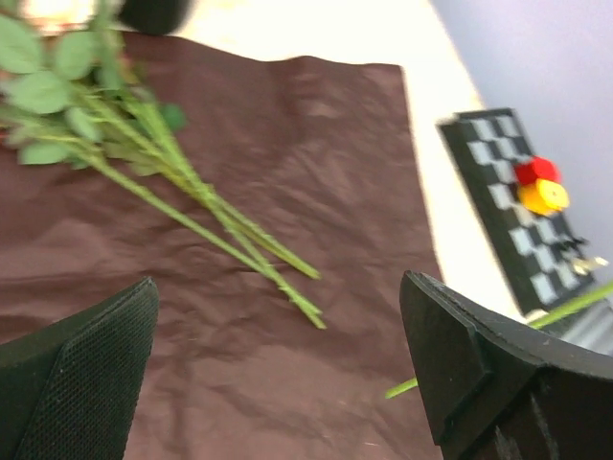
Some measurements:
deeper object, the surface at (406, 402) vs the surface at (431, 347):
The surface at (406, 402).
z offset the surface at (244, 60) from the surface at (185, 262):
4.7 in.
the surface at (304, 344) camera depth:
16.6 in.
